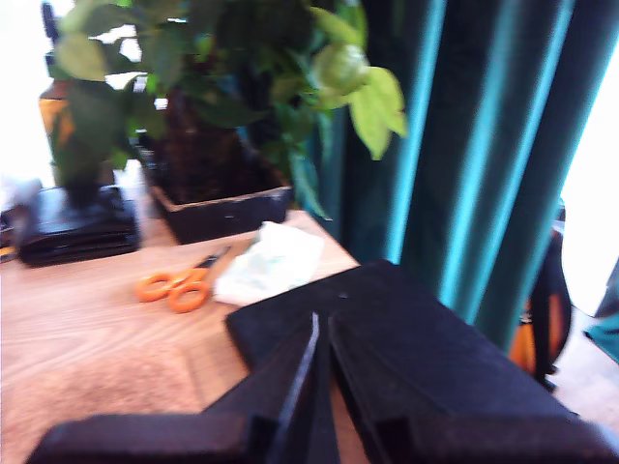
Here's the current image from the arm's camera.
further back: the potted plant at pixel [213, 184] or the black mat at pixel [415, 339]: the potted plant
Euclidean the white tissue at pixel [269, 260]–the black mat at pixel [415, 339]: 13.1 cm
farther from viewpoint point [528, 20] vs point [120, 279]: point [528, 20]
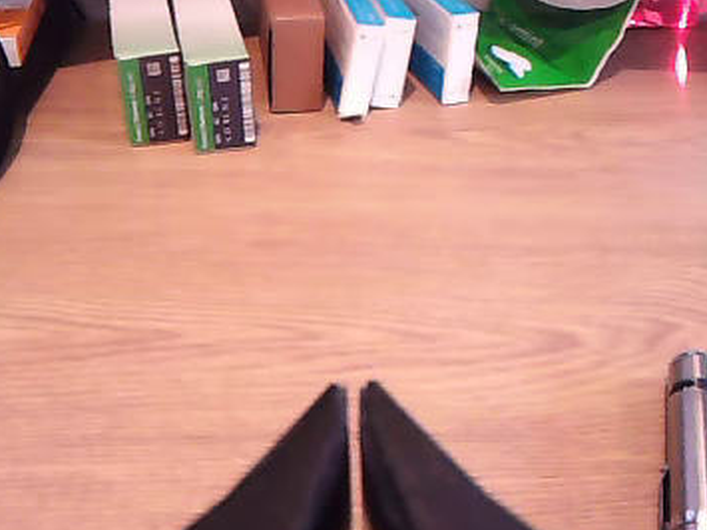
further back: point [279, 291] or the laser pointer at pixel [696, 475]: point [279, 291]
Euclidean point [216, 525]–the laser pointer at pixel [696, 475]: 21.0 cm
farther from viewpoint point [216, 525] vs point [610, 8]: point [610, 8]
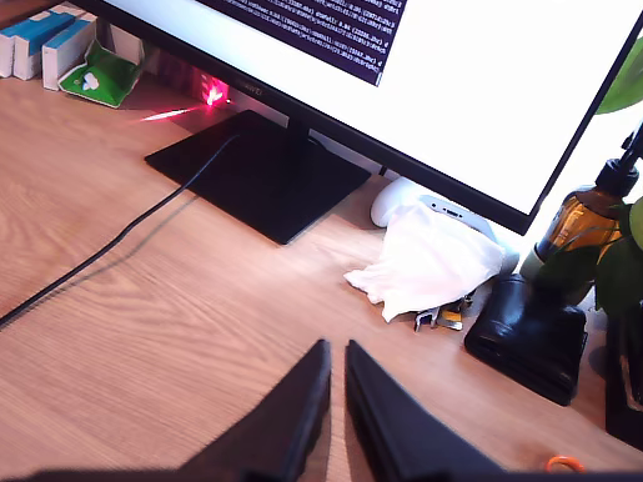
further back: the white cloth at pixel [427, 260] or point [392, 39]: the white cloth at pixel [427, 260]
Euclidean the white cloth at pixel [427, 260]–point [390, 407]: 42.0 cm
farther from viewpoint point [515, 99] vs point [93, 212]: point [93, 212]
